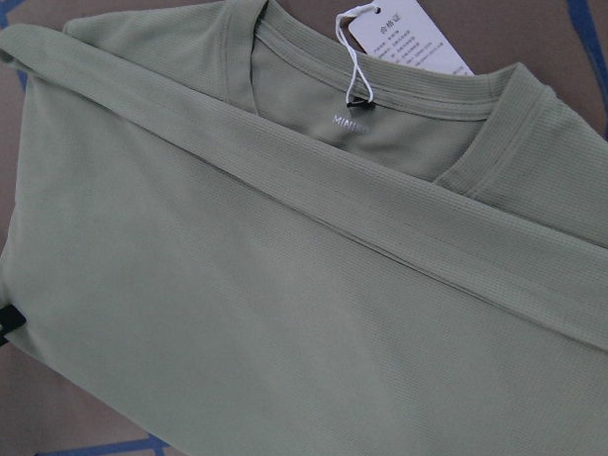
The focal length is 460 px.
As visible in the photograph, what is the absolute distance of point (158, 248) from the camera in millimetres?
360

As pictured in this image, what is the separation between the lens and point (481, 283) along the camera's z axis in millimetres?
289

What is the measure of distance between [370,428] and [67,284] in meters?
0.277

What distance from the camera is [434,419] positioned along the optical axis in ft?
1.015

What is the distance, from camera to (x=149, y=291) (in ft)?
1.210

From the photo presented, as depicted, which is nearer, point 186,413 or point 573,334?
point 573,334

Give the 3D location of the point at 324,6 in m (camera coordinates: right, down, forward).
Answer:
(0.013, -0.141, 0.292)

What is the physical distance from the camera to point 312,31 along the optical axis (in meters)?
0.297

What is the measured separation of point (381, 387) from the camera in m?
0.319

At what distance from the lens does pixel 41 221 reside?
1.286 ft

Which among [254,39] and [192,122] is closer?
[254,39]

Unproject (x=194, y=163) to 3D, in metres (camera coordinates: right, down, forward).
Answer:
(-0.081, -0.047, 0.337)

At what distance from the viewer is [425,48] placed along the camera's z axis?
27.7cm

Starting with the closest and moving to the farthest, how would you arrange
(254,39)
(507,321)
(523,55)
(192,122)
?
(523,55) < (507,321) < (254,39) < (192,122)

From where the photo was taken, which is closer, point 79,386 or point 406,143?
point 406,143

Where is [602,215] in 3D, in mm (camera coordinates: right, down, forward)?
(172, -7, 264)

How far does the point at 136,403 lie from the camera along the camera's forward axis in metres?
0.390

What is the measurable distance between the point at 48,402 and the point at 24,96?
279mm

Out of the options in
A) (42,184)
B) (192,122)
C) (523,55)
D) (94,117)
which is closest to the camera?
(523,55)

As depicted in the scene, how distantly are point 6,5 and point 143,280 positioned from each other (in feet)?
0.821

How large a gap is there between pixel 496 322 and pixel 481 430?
2.88 inches

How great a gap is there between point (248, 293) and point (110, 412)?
0.188 metres

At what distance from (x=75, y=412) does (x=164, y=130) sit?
279 mm
